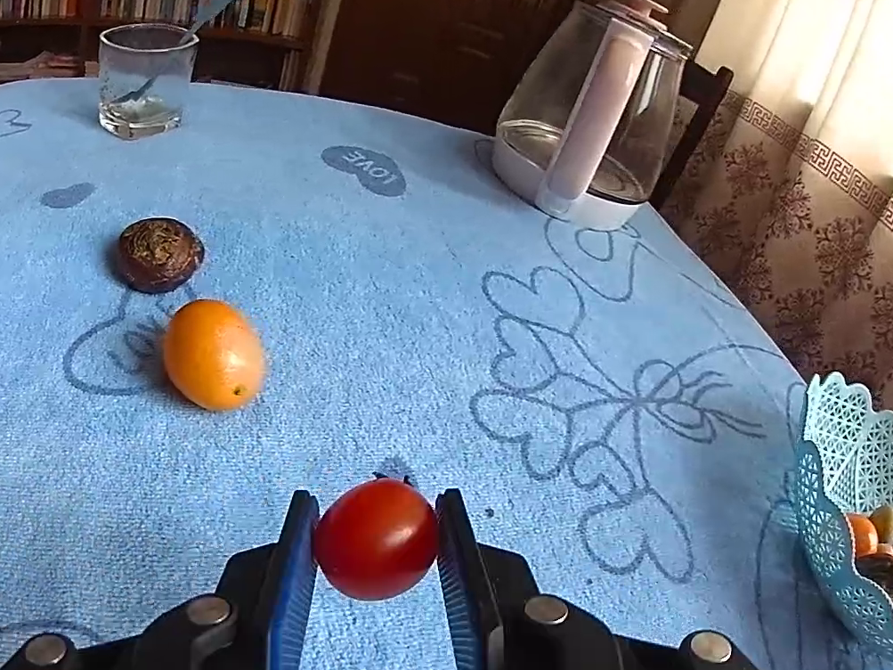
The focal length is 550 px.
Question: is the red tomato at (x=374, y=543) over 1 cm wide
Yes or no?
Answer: yes

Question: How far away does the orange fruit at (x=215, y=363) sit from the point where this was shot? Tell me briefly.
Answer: Approximately 18.5 cm.

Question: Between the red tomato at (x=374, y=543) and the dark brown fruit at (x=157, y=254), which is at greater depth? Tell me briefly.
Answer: That would be the dark brown fruit.

